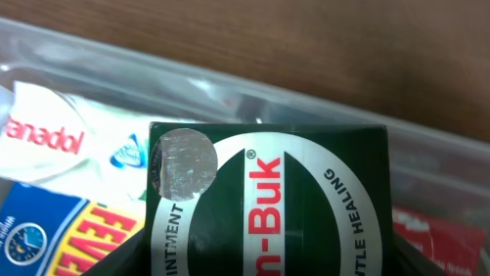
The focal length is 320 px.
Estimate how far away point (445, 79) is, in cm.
22.8
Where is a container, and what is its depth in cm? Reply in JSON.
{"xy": [472, 183], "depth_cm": 20.4}
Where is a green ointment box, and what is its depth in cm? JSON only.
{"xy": [268, 234], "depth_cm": 7.6}
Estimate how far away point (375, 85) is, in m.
0.228
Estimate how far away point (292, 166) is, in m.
0.079
